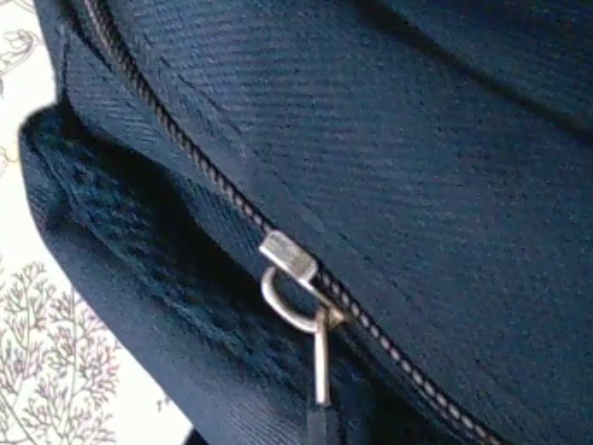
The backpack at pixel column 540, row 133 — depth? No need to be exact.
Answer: Looks like 3 in.
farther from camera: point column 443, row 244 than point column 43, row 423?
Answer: Nope.
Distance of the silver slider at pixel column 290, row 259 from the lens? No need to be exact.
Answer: 4 in or so.
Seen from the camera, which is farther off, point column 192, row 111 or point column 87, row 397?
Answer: Point column 87, row 397 is more distant.
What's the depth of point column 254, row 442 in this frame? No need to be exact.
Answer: About 4 in.
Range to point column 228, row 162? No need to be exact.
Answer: 4 in from the camera.
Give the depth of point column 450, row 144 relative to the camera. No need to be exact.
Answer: It's about 3 in away.
